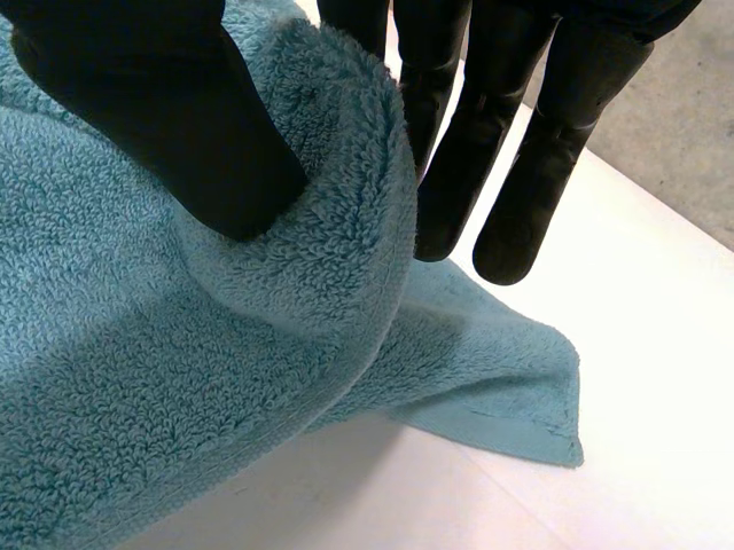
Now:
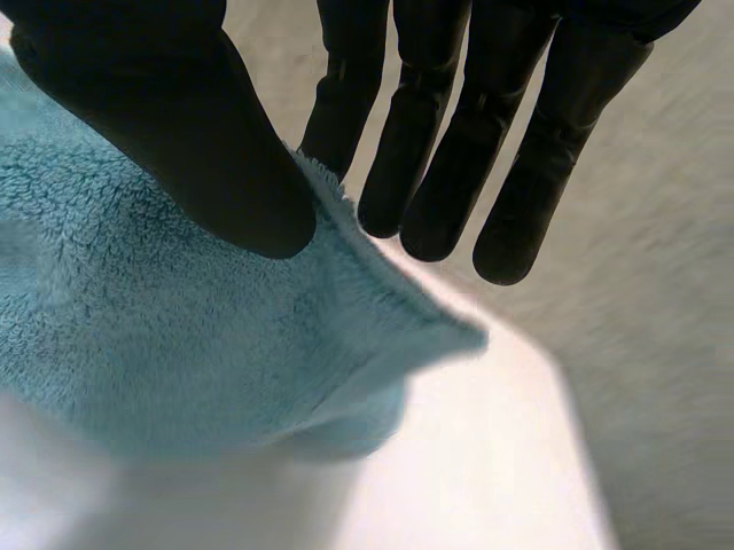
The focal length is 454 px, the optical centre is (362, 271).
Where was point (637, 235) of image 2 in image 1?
out of view
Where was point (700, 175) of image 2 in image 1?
out of view
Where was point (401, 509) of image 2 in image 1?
[695, 477]
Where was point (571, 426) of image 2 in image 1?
out of view
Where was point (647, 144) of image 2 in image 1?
out of view
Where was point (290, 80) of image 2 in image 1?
out of view
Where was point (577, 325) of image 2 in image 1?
out of view
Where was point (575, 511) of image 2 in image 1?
out of view
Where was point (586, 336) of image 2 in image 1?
out of view
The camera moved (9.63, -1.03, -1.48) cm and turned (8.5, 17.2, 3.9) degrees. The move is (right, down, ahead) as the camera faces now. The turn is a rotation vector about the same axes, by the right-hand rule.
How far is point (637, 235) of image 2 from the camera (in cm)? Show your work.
Match in image 1: out of view, so can't triangulate
Estimated depth ≈ 60.2 cm
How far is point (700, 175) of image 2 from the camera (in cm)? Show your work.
Match in image 1: out of view, so can't triangulate
Estimated depth ≈ 56.1 cm
